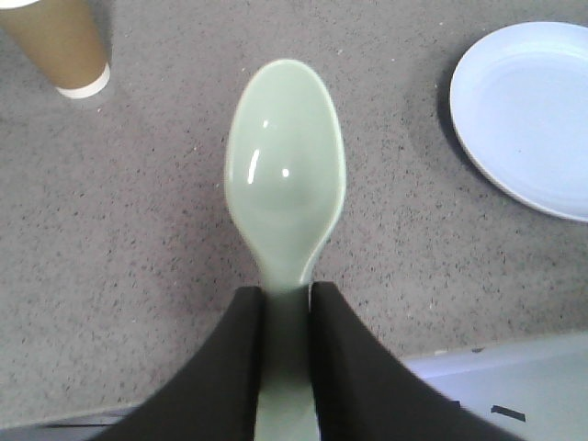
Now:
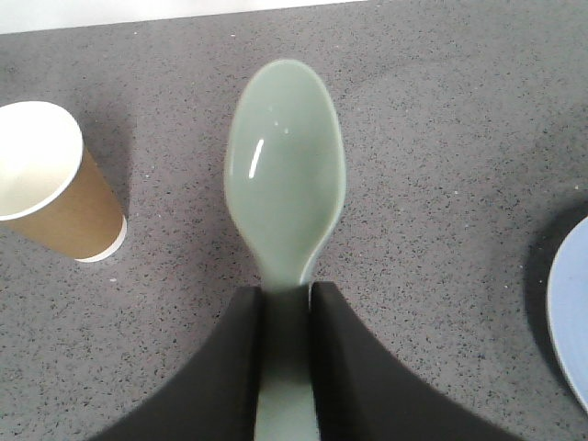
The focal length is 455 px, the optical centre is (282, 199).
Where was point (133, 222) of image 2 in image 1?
[116, 69]
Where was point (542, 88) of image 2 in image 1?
out of view
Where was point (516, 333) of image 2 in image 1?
[430, 129]
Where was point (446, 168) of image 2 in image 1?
[378, 19]
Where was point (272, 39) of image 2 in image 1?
out of view
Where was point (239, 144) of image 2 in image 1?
moved
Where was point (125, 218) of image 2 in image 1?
[108, 65]
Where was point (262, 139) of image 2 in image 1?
moved
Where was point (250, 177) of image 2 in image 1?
moved
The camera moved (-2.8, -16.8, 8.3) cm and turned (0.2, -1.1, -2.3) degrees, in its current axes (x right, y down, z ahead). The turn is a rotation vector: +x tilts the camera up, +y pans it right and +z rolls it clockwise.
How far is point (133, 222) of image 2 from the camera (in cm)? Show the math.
In image 1: (116, 69)
Lens distortion: small
With the camera's turn undone = (116, 69) rotated by (-0.2, 1.1, 2.3) degrees = (131, 65)
Shift in y = 65 − 222 = -157 px
Pixels from centre = 65 − 199 = -134 px
Depth = (focal length × move down − pixels from centre × move ahead) ÷ shift = (455 × (-16.8) − (-134) × 8.3) ÷ (-157) = (-7644 − (-1112.2)) ÷ (-157) = -6531.8 ÷ (-157) = 41.6 cm
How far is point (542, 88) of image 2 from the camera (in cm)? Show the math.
In image 1: out of view, so can't triangulate
Depth ≈ 47.3 cm
